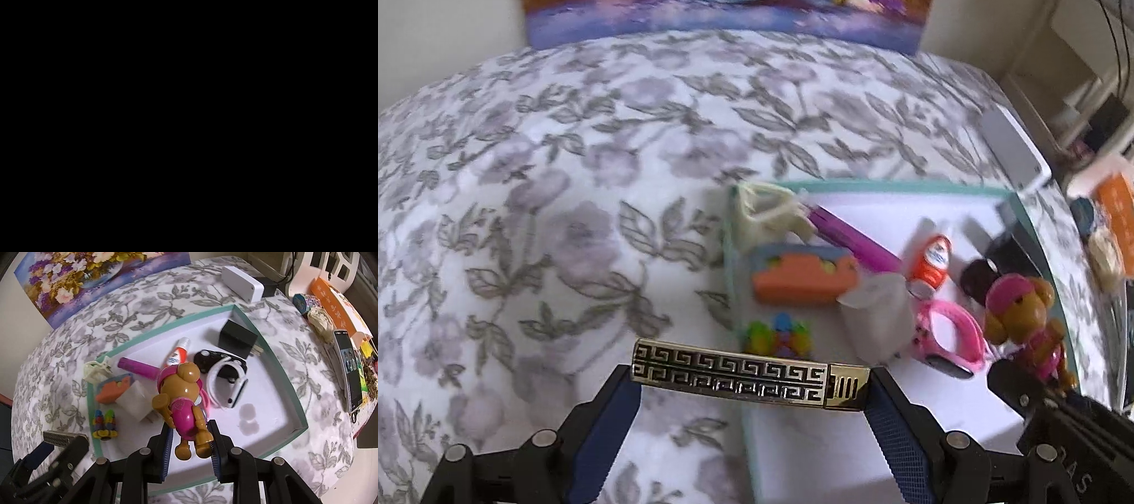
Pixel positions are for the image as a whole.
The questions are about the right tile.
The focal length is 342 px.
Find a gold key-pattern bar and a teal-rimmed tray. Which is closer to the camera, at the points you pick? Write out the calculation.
Gold key-pattern bar: at (750, 381), depth ≈ 10.3 cm
Teal-rimmed tray: at (881, 188), depth ≈ 25.1 cm
Comparison: 10.3 < 25.1
Closer to the camera: gold key-pattern bar
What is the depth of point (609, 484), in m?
0.18
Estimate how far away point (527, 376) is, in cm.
19.8
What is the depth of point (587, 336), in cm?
21.4
